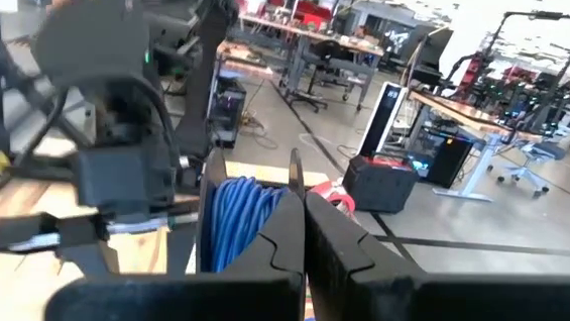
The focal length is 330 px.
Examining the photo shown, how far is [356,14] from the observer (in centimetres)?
490.1

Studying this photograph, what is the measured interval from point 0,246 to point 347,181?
2378 millimetres

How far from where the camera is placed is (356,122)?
15.282 ft

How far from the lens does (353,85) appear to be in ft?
16.938

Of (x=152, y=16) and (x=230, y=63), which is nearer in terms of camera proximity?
(x=152, y=16)

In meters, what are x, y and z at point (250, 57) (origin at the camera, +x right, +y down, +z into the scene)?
(-0.251, -0.754, 2.341)

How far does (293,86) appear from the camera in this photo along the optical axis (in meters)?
4.855

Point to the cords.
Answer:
[237, 224]

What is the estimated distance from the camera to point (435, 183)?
3.376 metres

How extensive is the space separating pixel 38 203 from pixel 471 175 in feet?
11.502

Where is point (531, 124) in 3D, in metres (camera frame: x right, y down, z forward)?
(2.317, -0.339, 3.125)

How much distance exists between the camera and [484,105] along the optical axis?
3.380 meters

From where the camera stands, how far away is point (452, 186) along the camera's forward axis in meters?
3.391

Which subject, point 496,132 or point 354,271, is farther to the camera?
point 496,132

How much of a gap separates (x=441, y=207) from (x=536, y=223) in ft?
3.320

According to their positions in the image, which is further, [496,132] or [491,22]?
[491,22]

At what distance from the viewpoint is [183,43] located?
297 millimetres

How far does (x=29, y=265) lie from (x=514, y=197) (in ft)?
14.067
